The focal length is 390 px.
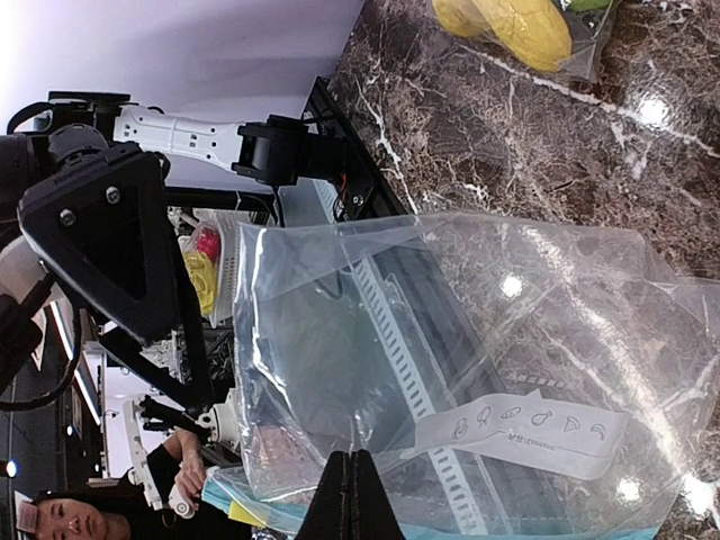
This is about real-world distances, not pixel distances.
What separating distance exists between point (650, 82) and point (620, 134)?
0.044m

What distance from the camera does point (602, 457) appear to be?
0.206 metres

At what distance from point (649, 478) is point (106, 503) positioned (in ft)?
3.217

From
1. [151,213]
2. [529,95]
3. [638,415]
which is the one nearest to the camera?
[151,213]

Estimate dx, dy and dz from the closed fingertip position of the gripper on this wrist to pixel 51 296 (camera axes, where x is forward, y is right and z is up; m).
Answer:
(0.062, -0.152, 0.039)

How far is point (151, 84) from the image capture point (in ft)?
1.743

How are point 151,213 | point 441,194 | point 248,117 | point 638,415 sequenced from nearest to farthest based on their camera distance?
point 151,213
point 638,415
point 441,194
point 248,117

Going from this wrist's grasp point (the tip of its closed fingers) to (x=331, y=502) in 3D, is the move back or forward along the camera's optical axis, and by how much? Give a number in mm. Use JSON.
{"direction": "back", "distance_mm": 25}

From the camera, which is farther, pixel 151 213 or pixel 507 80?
pixel 507 80

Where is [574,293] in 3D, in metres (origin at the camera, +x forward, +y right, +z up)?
(0.240, 0.159, -0.016)

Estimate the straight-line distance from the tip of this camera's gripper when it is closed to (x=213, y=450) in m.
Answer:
0.964

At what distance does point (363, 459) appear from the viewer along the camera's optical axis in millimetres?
85

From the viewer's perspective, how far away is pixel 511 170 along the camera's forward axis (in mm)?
292

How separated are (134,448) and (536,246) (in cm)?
94.5

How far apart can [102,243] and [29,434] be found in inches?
165.43

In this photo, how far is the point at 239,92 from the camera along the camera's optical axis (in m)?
0.605

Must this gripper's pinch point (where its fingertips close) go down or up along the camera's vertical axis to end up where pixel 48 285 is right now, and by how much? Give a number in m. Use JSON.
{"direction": "up", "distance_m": 0.045}

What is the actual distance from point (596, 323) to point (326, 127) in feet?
1.572

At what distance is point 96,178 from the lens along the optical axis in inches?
5.21

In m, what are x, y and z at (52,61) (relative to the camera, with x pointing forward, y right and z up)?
(0.418, -0.467, 0.329)

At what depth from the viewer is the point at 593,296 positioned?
228 mm

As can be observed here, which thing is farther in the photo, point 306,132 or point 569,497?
point 306,132

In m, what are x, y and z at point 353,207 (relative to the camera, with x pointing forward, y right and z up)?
(0.498, 0.006, 0.082)

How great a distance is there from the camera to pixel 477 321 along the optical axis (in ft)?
0.992

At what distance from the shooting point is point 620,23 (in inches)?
7.43

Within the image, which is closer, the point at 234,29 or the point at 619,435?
the point at 619,435

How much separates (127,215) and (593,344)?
28.2 centimetres
